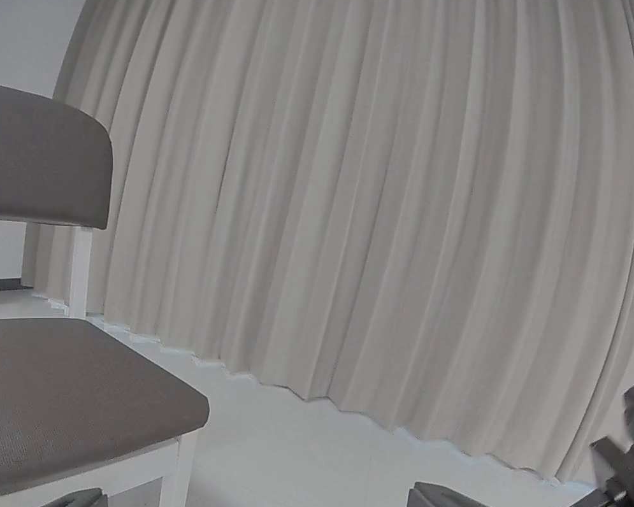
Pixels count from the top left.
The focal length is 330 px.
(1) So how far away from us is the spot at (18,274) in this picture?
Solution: ~1.799 m
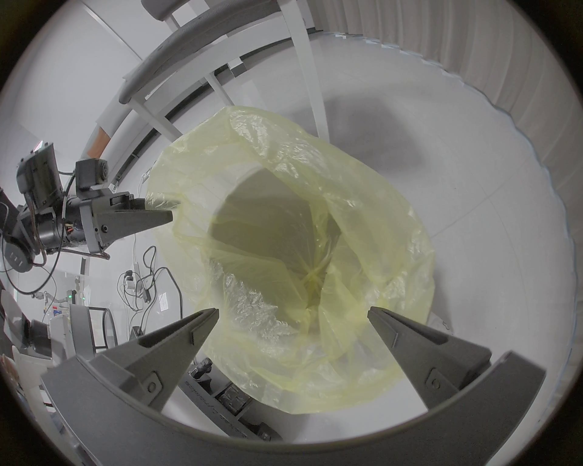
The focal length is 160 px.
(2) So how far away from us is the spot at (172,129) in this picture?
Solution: ~0.277 m
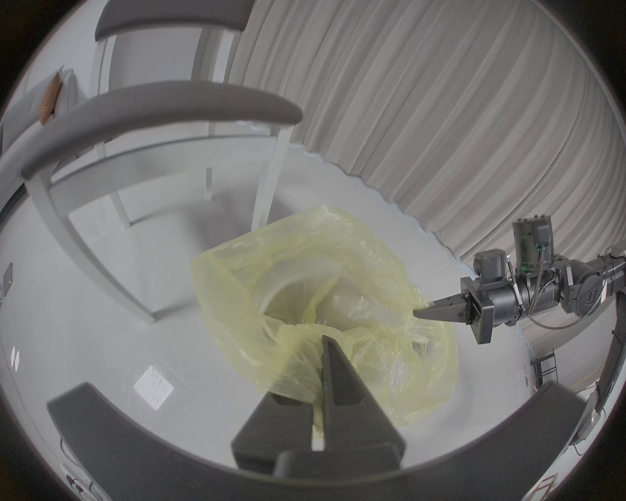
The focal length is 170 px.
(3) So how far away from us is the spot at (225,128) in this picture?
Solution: ~1.139 m
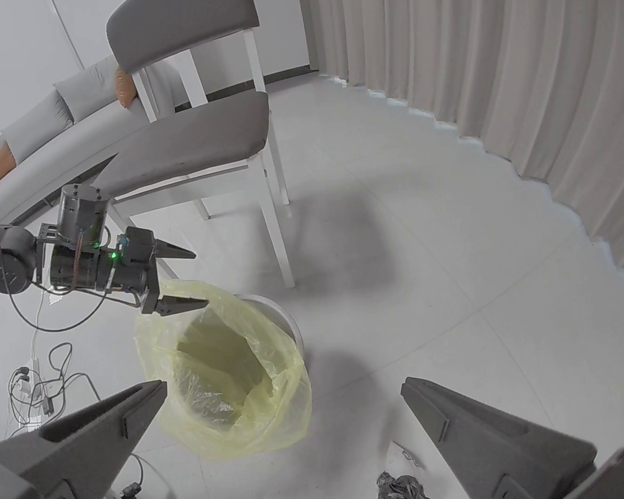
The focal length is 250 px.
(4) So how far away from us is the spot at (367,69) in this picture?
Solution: ~1.572 m
